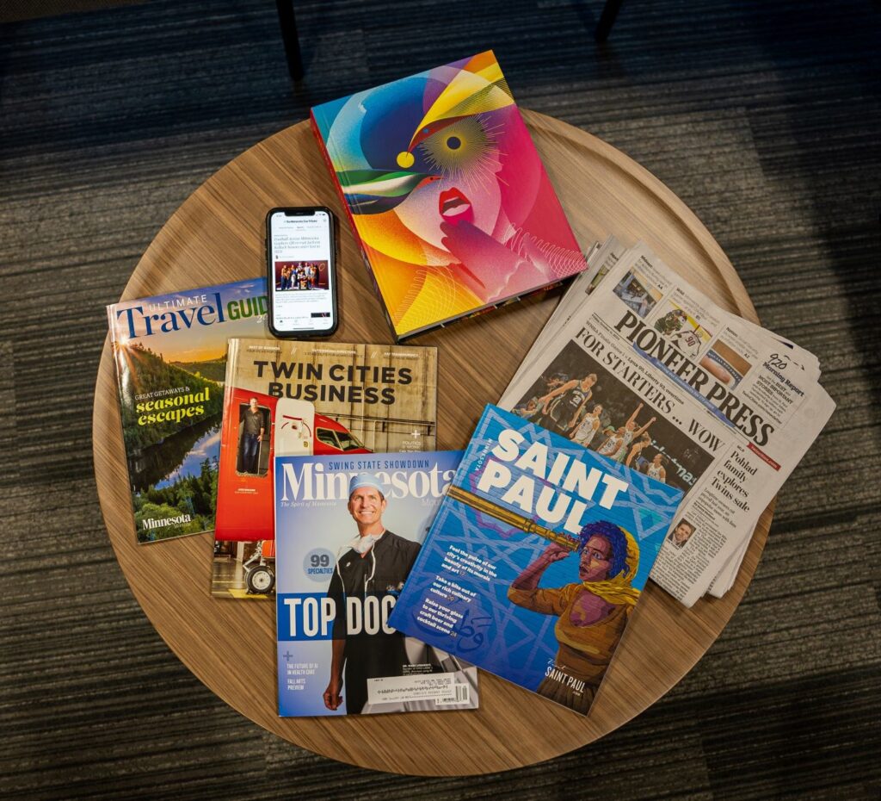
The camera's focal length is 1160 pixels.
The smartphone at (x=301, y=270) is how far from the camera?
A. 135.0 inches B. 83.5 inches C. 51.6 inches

C.

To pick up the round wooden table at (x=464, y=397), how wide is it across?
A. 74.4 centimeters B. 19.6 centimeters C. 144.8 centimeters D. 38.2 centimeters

A.

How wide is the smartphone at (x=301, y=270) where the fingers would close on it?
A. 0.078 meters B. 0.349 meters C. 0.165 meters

A.

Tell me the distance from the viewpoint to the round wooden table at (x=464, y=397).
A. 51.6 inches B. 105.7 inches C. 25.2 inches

A.

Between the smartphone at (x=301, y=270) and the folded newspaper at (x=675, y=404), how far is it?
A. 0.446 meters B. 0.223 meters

A.

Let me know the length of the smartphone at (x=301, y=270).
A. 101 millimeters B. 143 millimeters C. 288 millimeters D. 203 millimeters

B.

